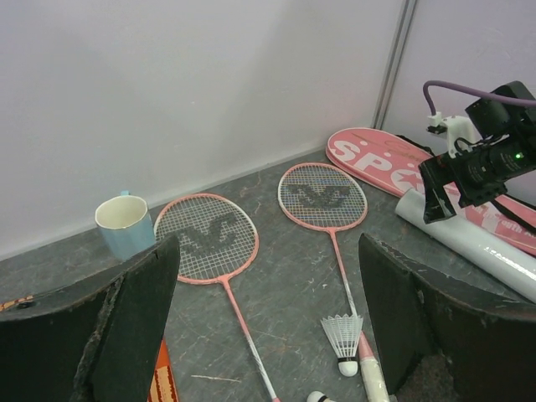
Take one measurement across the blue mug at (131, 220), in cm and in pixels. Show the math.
True size: about 8.0 cm
Opposite edges: (103, 237), (148, 212)
Apparent size = sqrt((148 - 103)^2 + (237 - 212)^2) = 51 px
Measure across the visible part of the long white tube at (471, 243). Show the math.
True size: about 6.0 cm
Opposite edges: (464, 256), (481, 229)
Apparent size = sqrt((481 - 464)^2 + (256 - 229)^2) = 32 px
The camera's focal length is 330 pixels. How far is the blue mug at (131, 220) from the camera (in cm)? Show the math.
Depth = focal length * true size / apparent size = 330 * 8.0 / 51 = 51.8 cm
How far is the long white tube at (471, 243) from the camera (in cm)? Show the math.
Depth = focal length * true size / apparent size = 330 * 6.0 / 32 = 61.9 cm
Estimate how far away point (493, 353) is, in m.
0.063
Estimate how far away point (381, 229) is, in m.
0.685
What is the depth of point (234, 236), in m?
0.646
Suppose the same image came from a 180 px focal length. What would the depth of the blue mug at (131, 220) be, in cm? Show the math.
Depth = focal length * true size / apparent size = 180 * 8.0 / 51 = 28.2 cm
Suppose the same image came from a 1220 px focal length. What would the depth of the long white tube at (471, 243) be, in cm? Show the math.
Depth = focal length * true size / apparent size = 1220 * 6.0 / 32 = 228.8 cm
